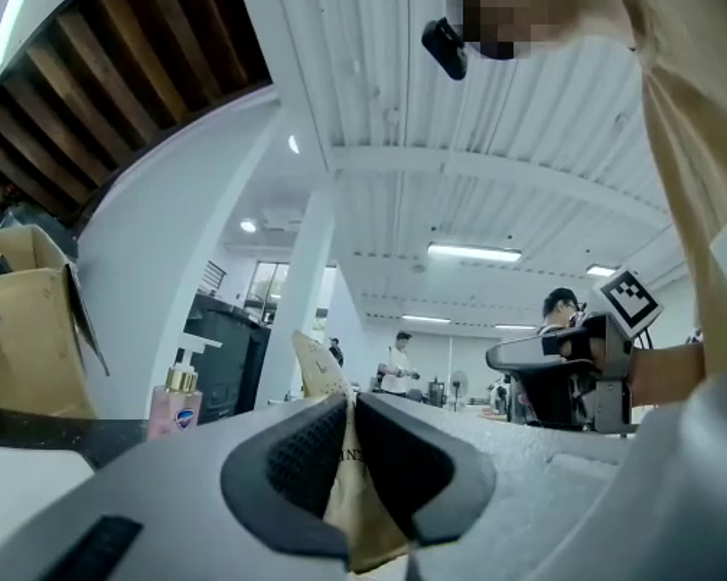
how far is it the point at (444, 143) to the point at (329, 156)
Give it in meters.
1.026 m

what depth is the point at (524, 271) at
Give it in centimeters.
337.9 cm

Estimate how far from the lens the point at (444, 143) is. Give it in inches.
64.5 in

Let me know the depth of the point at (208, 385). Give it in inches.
36.4 in

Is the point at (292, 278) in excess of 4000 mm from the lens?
no

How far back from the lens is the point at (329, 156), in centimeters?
167.6 cm

